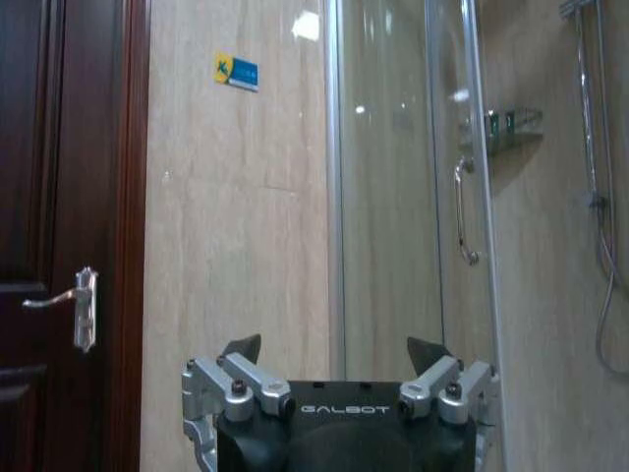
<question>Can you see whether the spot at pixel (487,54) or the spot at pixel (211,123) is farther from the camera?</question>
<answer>Between the spot at pixel (487,54) and the spot at pixel (211,123), the object deeper in the scene is the spot at pixel (487,54).</answer>
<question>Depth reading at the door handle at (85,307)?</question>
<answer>Seen from the camera, the door handle at (85,307) lies at a depth of 76.0 centimeters.</answer>
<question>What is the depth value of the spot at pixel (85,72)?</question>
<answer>The camera is separated from the spot at pixel (85,72) by 80.3 centimeters.</answer>
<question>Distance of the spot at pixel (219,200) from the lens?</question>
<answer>From the lens, the spot at pixel (219,200) is about 84.5 centimeters away.</answer>
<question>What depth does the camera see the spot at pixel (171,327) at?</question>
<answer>Seen from the camera, the spot at pixel (171,327) lies at a depth of 76.5 centimeters.</answer>
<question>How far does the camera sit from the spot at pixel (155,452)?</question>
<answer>Looking through the camera, the spot at pixel (155,452) is about 73.1 centimeters away.</answer>
